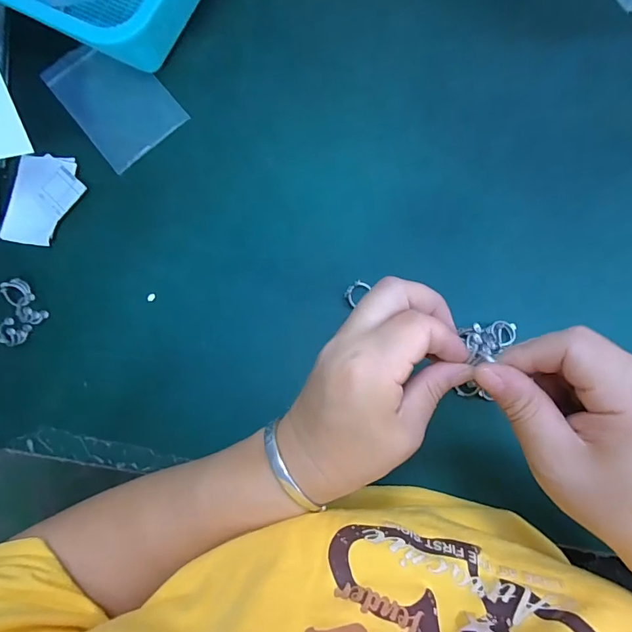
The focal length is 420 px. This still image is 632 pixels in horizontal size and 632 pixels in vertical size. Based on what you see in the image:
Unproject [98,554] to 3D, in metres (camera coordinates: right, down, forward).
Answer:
(-0.110, 0.121, 0.210)

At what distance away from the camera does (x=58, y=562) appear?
0.669ft

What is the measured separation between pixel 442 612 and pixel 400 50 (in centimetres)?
41.8

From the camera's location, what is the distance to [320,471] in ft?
0.658

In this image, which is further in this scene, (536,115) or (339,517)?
(536,115)

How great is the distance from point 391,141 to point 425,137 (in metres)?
0.029

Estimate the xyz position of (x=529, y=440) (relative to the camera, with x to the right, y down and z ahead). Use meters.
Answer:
(0.100, 0.058, 0.192)

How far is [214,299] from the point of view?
35.0 cm

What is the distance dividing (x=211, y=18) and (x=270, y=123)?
0.378 feet

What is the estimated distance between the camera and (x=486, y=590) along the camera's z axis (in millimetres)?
193

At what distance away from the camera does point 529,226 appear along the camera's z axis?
0.344 m

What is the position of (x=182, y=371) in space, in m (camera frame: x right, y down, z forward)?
(-0.110, 0.046, 0.347)

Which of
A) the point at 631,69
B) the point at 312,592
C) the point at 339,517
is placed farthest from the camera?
the point at 631,69

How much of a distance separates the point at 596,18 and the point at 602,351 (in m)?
0.336

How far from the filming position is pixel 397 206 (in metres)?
0.356

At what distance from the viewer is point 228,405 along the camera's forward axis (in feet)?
1.103

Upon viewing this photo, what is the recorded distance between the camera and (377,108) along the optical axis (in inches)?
14.68

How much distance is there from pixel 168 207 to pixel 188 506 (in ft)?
0.824

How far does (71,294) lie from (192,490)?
23.3cm

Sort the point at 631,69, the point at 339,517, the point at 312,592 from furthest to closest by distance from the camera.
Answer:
the point at 631,69, the point at 339,517, the point at 312,592

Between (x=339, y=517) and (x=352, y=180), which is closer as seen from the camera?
(x=339, y=517)

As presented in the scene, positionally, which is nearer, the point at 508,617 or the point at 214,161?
the point at 508,617

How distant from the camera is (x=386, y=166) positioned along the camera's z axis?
0.364 metres
